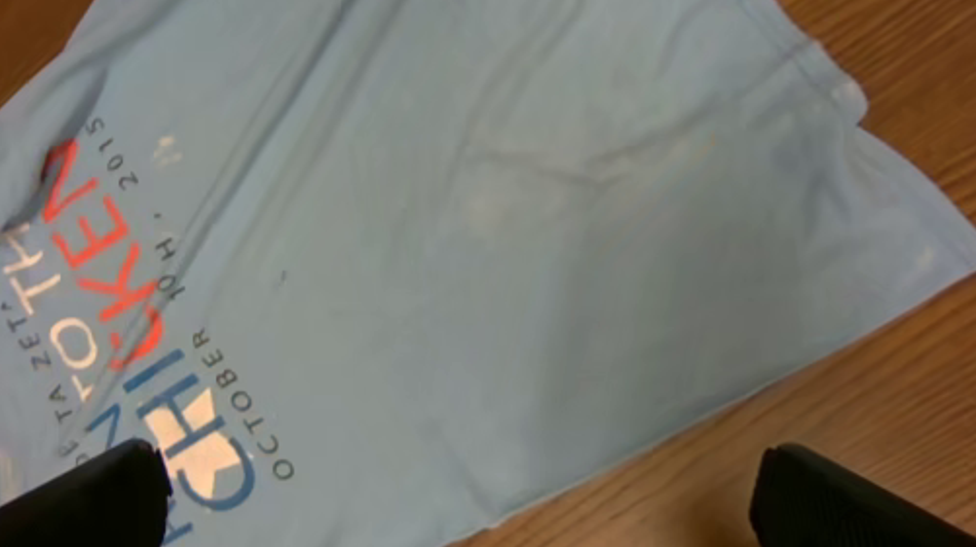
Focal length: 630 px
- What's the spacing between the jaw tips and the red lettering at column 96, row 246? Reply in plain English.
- Distance from the fingertips to the red lettering at column 96, row 246: 43.7 cm.
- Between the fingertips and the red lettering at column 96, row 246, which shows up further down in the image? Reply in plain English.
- In the image, the fingertips appear further down.
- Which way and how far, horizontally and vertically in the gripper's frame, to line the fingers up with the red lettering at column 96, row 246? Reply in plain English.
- The in-plane displacement from the gripper axis to the red lettering at column 96, row 246 amounts to 26.0 cm to the left and 11.5 cm down.
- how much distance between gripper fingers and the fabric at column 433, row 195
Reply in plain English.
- Measured at the fingertips, my distance to the fabric is 30.9 cm.
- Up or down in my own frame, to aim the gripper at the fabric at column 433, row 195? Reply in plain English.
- For pointing at the fabric at column 433, row 195, the required vertical shift in the end effector's frame is down.
